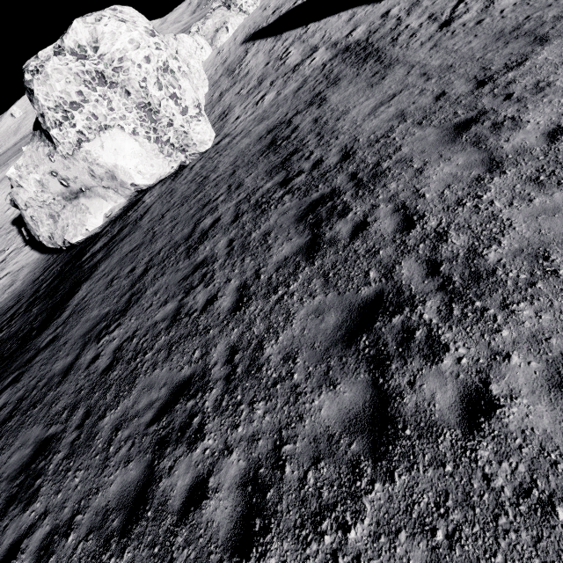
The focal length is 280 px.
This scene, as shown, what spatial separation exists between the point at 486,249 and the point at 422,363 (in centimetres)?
229

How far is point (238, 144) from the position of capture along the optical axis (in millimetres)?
14875

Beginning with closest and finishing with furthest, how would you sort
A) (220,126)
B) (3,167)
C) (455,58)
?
(455,58) → (220,126) → (3,167)

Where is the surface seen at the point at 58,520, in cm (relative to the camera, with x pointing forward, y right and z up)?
(509, -404, -432)

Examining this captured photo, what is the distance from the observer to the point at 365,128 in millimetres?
9445

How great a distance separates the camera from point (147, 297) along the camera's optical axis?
9.11 metres

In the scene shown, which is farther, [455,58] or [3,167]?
[3,167]

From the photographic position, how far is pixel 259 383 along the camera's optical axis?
4.99 meters

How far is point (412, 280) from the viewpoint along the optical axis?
193 inches

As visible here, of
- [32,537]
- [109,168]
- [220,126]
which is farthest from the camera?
[220,126]

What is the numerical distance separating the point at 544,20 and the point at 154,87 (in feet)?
50.2

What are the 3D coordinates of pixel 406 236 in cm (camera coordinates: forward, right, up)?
(561, 250, 90)

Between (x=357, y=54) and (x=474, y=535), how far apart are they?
744 inches

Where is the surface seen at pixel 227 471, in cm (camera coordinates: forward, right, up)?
(424, -81, -287)

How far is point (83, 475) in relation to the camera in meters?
5.51

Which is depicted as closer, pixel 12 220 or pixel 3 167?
pixel 12 220

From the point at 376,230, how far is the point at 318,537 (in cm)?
523

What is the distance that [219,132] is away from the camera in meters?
18.1

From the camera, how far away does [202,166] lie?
1558 cm

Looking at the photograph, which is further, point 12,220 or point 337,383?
point 12,220

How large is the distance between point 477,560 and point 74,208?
20.8 meters

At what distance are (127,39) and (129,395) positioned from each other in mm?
15279

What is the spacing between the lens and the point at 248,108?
18.0 m
